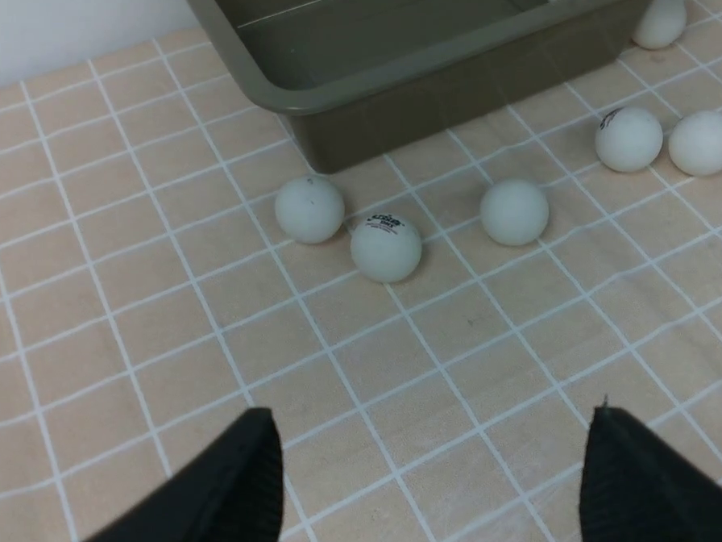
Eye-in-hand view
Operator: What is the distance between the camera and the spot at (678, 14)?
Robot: Approximately 506 millimetres
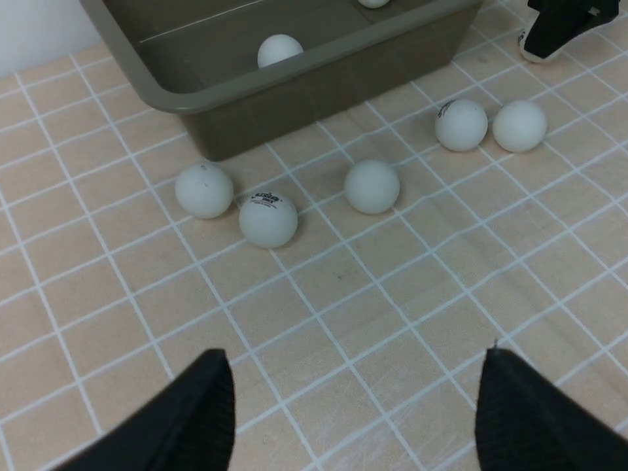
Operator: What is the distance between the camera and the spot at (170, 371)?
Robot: Approximately 371 millimetres
